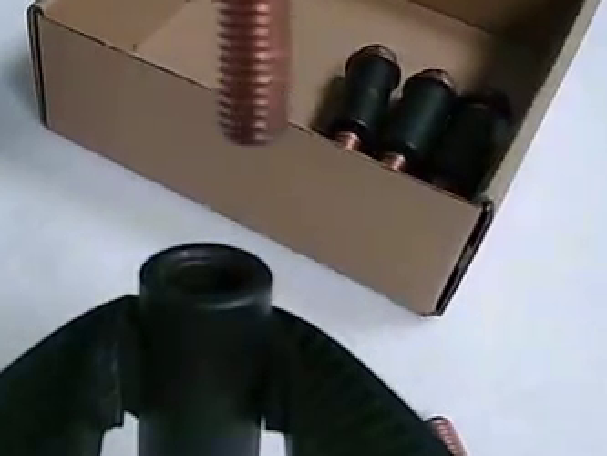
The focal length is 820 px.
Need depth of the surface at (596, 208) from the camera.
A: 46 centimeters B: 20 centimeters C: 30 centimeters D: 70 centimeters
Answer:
C
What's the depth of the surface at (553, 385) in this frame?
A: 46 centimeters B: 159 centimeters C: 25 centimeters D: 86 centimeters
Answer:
C
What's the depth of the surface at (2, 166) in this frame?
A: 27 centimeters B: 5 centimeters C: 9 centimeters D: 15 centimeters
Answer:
A
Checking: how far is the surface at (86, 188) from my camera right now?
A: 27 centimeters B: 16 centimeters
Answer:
A
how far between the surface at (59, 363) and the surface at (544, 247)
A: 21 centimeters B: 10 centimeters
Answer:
A
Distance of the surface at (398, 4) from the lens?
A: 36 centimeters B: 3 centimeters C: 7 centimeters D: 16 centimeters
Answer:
A
